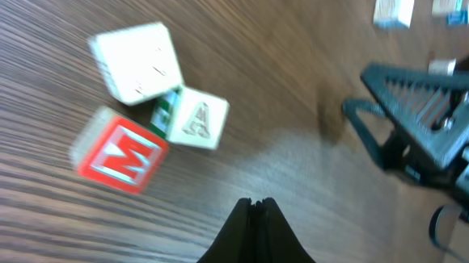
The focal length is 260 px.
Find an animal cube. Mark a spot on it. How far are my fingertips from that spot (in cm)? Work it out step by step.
Where the fingertips would meet: pixel (256, 211), depth ≈ 9.5 cm
Animal cube: pixel (191, 110), depth ≈ 13.8 cm
Forward = object depth − fingertip depth = 13.8 − 9.5 = 4.3 cm
Right of the fingertips ≈ -3.5 cm
Down from the fingertips ≈ -3.8 cm
Straight-line distance = √(forward² + right² + down²) = √(4.3² + (-3.5)² + (-3.8)²) = 6.7 cm
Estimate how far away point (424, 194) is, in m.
0.522
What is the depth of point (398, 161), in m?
0.258
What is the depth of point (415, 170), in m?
0.219
